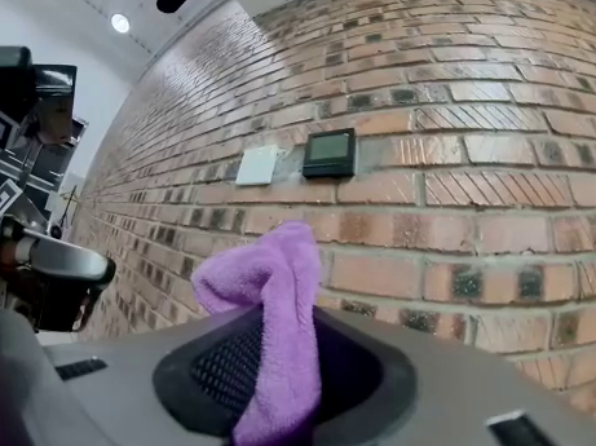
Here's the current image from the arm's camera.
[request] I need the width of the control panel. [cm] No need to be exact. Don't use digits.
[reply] Nine centimetres
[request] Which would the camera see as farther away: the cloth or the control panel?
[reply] The control panel
